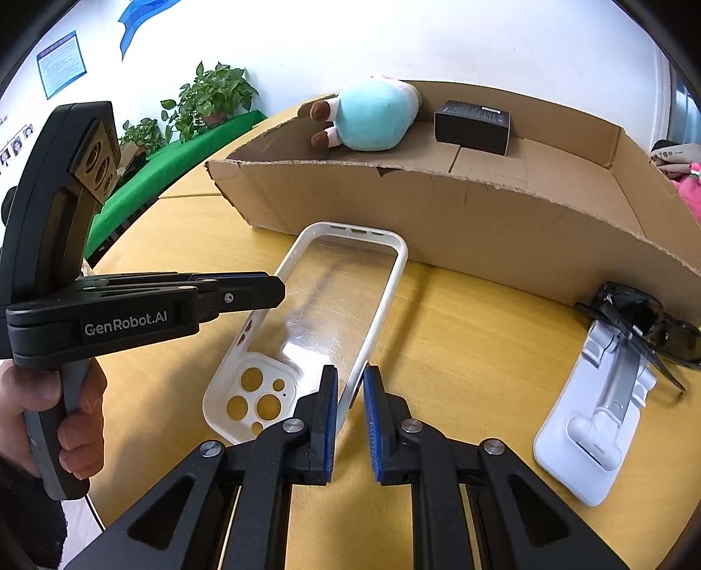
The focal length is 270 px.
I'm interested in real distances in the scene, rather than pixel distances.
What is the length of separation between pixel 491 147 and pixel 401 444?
381 millimetres

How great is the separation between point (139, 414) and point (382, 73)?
1119 mm

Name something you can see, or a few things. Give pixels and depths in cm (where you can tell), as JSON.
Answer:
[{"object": "white folding phone stand", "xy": [592, 429]}, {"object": "light-blue plush toy", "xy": [373, 119], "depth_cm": 27.2}, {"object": "cut-down cardboard box", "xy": [482, 210], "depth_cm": 12.7}, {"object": "small black box", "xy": [473, 124], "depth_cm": 28.0}, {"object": "white-rimmed clear phone case", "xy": [395, 280]}]

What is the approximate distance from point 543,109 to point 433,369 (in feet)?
1.448

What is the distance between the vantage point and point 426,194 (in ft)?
0.445

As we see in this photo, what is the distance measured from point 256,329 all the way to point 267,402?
0.049 meters

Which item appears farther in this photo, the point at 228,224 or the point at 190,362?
the point at 228,224

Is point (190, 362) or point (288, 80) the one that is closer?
point (190, 362)

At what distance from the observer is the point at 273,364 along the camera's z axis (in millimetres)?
160

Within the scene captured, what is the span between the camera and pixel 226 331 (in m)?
0.197

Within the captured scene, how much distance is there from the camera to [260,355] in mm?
164

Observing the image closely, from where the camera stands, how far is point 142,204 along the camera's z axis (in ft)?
2.536

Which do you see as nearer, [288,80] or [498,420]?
[498,420]

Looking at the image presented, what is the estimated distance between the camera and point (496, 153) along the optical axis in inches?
11.59

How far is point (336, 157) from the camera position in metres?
0.328

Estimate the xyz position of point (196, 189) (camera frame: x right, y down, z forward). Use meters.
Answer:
(-0.290, -0.213, 0.420)

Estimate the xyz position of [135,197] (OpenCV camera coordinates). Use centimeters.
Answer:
(-82.0, -40.3, 73.4)

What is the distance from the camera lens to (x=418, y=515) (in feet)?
0.160
